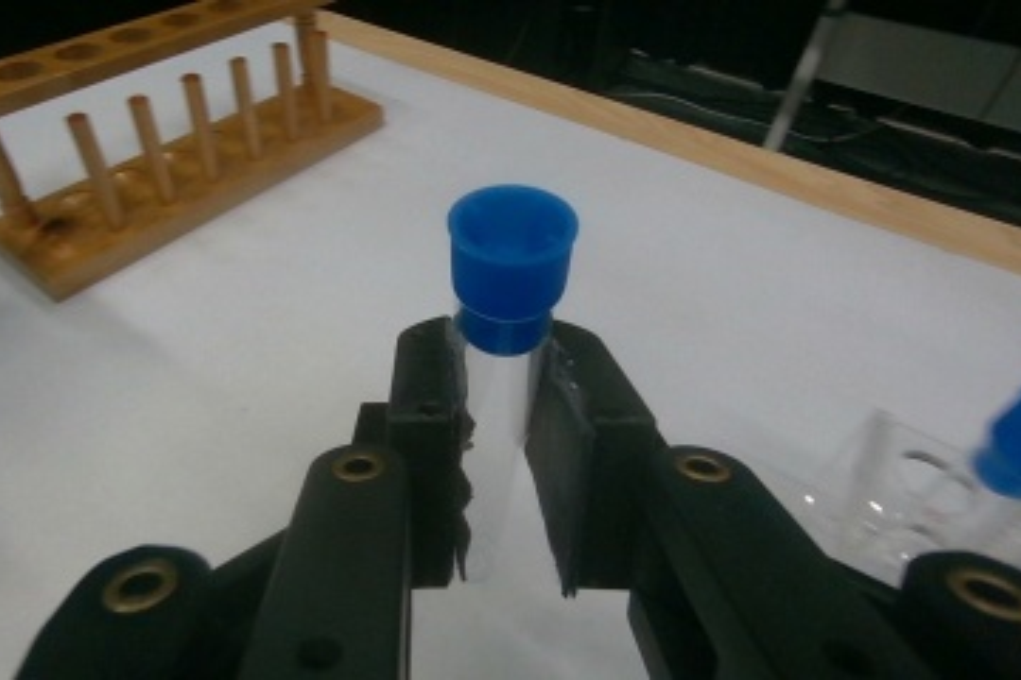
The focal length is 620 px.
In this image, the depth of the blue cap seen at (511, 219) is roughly 7.6 cm.
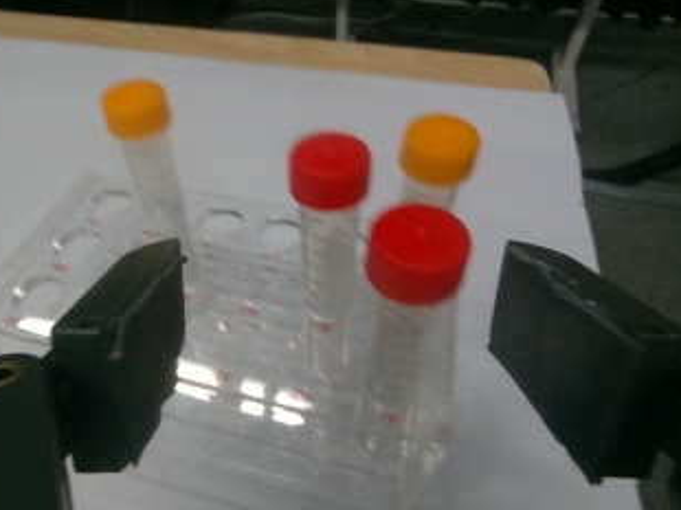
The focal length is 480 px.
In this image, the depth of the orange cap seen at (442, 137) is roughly 12.7 cm.
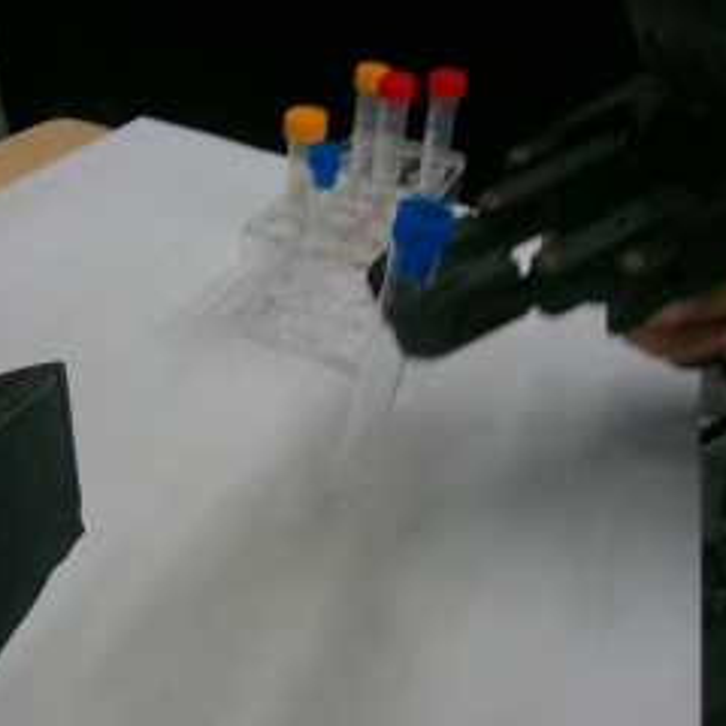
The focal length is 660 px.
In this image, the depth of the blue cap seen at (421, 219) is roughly 18.4 cm.
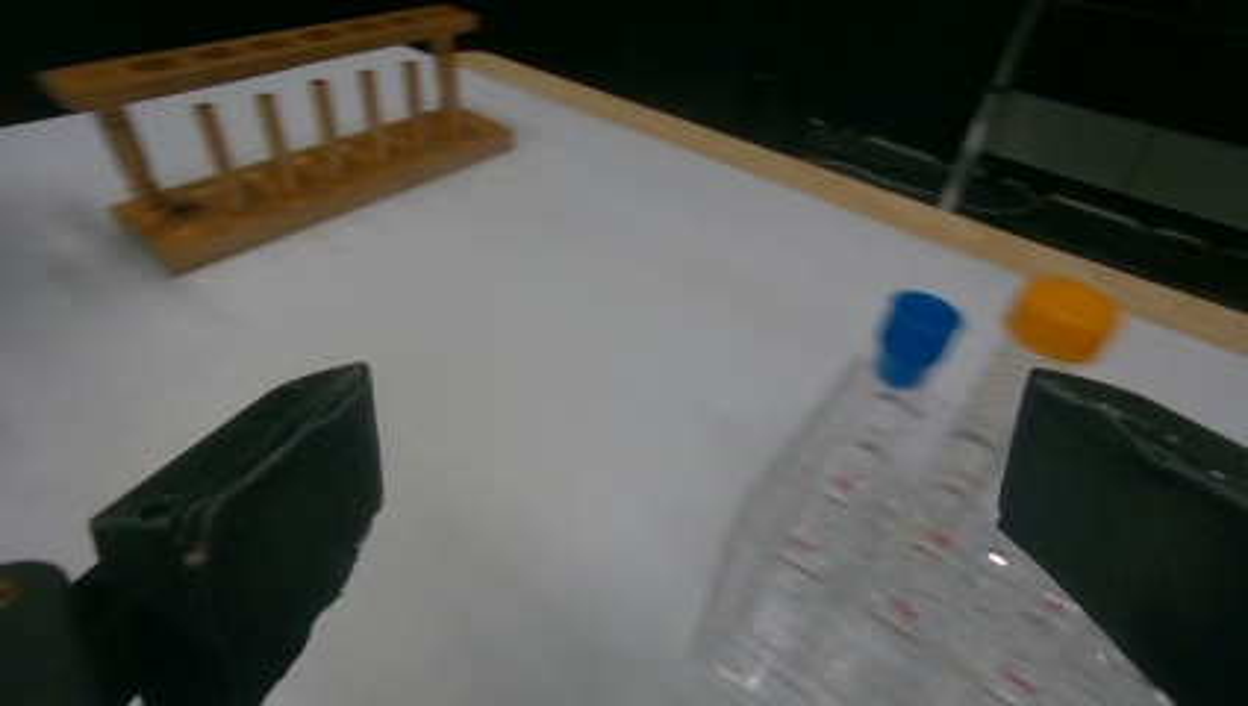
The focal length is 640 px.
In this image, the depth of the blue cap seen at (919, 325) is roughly 14.0 cm.
